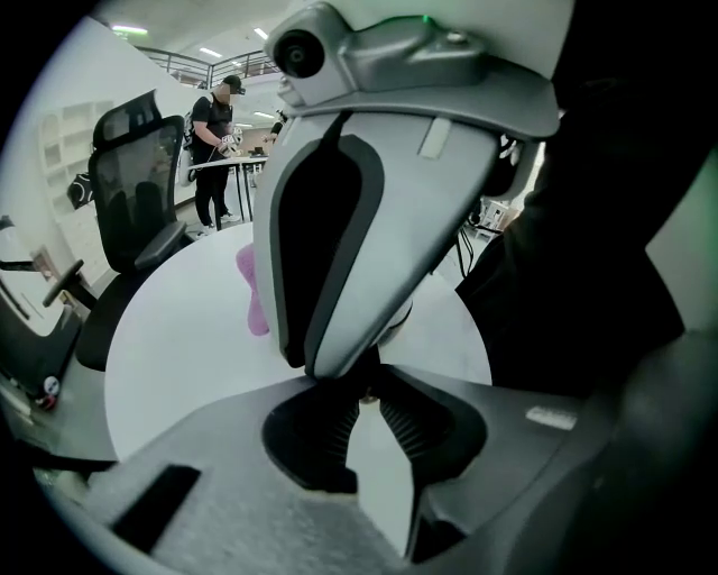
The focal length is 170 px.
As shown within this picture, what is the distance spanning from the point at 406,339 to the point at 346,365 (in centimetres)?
12.5

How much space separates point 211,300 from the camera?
168mm

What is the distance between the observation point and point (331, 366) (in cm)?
8.5

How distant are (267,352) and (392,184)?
6.90 inches

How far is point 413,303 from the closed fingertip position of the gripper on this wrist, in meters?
0.143

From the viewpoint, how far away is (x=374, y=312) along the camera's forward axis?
0.070m

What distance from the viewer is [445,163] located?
55 millimetres

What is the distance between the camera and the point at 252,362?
0.136 meters

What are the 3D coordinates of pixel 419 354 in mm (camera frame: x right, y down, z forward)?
(60, 80, 180)

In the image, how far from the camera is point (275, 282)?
91 millimetres

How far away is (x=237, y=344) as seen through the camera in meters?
0.143

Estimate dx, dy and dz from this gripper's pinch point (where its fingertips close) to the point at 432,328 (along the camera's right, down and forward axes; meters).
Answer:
(0.079, 0.005, 0.100)

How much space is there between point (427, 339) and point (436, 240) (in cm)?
16.8

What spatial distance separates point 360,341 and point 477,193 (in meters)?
0.080

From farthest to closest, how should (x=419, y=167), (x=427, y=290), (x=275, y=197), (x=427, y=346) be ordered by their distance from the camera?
(x=427, y=290), (x=427, y=346), (x=275, y=197), (x=419, y=167)

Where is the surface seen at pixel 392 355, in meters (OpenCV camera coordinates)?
(0.028, 0.077, 0.173)

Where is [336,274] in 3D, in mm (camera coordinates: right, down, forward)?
(-13, -4, 72)

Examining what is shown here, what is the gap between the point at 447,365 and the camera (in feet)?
0.567

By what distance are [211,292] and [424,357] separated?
0.277 meters

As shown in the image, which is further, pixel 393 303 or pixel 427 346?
pixel 427 346

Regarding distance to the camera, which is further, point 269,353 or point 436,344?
point 436,344

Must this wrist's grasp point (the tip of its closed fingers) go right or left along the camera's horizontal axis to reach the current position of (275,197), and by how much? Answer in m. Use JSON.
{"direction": "left", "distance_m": 0.058}

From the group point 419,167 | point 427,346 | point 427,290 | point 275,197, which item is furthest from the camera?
point 427,290

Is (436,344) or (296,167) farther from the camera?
(436,344)

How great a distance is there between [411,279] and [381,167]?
1.80 inches

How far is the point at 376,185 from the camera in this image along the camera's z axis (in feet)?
0.201

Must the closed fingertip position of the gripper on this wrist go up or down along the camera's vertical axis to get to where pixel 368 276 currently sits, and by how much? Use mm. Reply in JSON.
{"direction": "up", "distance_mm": 56}
